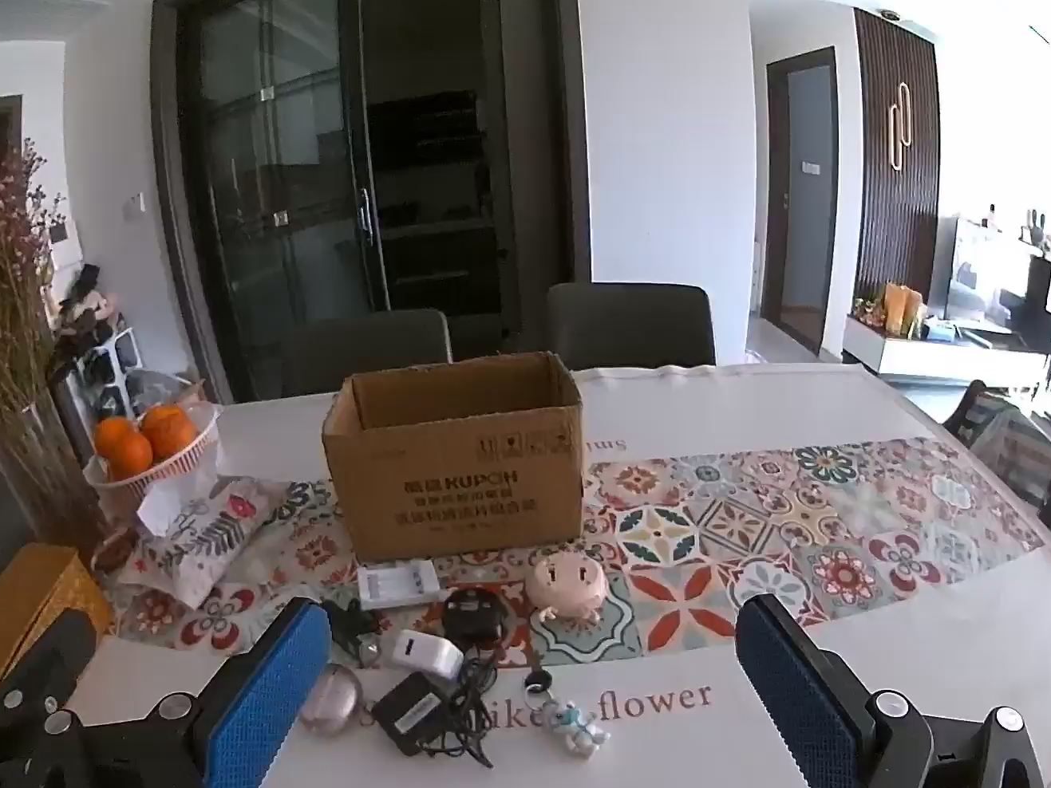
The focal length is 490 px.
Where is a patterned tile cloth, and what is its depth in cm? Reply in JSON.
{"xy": [835, 530], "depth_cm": 47.1}
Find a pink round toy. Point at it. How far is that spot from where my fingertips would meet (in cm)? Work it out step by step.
Where the fingertips would meet: at (535, 594), depth ≈ 12.9 cm
Pink round toy: at (565, 585), depth ≈ 40.0 cm
Forward = object depth − fingertip depth = 40.0 − 12.9 = 27.1 cm
Right of the fingertips ≈ 2.7 cm
Down from the fingertips ≈ 6.8 cm
Total distance = √(forward² + right² + down²) = √(27.1² + 2.7² + 6.8²) = 28.1 cm
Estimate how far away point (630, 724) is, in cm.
32.1
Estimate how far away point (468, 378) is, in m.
0.535
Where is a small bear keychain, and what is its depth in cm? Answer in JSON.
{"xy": [583, 735], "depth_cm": 30.1}
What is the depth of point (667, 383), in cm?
80.9
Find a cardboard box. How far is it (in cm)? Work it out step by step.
Location: (445, 459)
Opposite edges: (330, 471), (581, 443)
Size in the image = √((581 − 330)² + (471 − 443)²) = 253 px
Physical size ≈ 22.5 cm
Distance = focal length × physical size ÷ size in the image = 490 × 22.5 ÷ 253 = 43.6 cm
